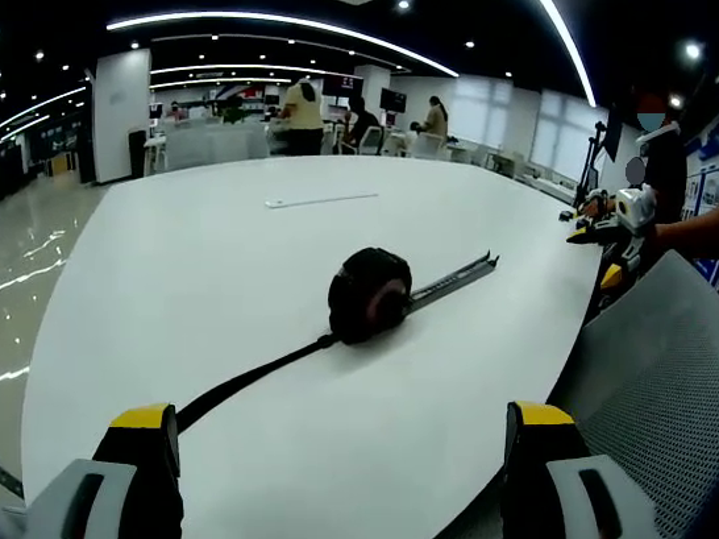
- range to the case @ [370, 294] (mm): 242
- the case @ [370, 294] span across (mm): 82
